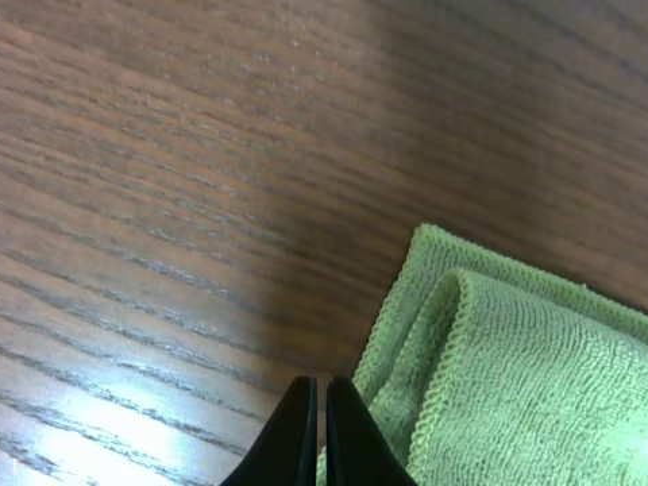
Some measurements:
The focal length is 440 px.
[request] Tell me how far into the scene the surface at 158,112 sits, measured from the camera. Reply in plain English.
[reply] 14.1 centimetres, roughly.
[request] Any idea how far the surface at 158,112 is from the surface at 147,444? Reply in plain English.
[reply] That's roughly 10.5 centimetres.
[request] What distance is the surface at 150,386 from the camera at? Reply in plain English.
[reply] Maybe 13.6 centimetres.
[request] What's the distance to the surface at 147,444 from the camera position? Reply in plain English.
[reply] The camera is 13.5 centimetres from the surface at 147,444.
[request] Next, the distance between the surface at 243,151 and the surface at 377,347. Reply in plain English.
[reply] 7.7 centimetres or so.
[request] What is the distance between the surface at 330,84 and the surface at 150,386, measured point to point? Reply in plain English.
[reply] It comes to 11.4 centimetres.
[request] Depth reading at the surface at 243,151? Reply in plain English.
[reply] 14.3 centimetres from the camera.
